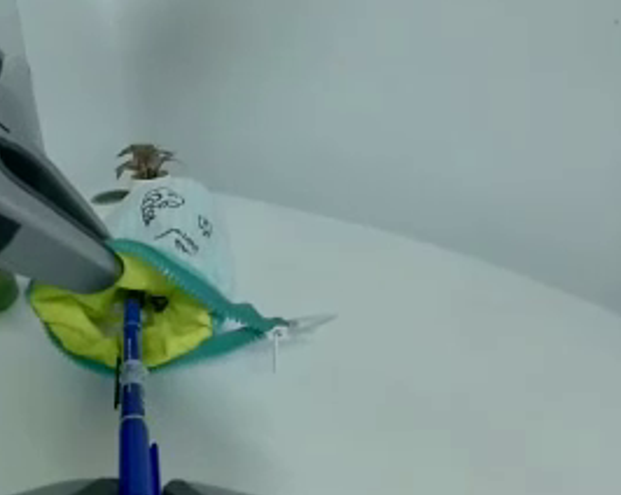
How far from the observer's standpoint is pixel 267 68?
52.9cm

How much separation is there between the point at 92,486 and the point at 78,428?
4.22 inches

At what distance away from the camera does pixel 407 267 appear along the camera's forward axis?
396mm

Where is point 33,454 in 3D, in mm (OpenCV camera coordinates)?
(-141, 112, 128)

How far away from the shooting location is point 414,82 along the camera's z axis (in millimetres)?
470

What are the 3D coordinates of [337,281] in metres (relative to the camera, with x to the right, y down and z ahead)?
(0.025, 0.031, 0.348)

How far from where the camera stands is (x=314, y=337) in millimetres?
268

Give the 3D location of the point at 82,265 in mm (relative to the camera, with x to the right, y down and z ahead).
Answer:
(-101, 5, 138)

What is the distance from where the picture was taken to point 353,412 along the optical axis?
0.212 meters

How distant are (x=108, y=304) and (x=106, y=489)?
12.3 cm

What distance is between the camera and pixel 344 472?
0.173 metres

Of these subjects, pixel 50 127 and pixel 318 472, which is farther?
pixel 50 127

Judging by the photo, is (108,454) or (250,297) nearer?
(108,454)

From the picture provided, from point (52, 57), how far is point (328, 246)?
0.557 m

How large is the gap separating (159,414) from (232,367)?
0.198ft

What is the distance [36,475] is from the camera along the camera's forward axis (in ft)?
0.389

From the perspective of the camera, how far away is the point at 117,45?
23.28 inches

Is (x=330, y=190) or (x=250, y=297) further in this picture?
(x=330, y=190)

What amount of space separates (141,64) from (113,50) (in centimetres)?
6.9

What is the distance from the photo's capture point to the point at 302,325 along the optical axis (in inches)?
10.90

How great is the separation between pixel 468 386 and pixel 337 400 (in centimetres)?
10.0

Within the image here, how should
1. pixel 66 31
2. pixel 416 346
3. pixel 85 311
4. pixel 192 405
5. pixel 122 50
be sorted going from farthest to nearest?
pixel 122 50, pixel 66 31, pixel 416 346, pixel 192 405, pixel 85 311

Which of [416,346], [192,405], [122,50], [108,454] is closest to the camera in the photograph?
[108,454]
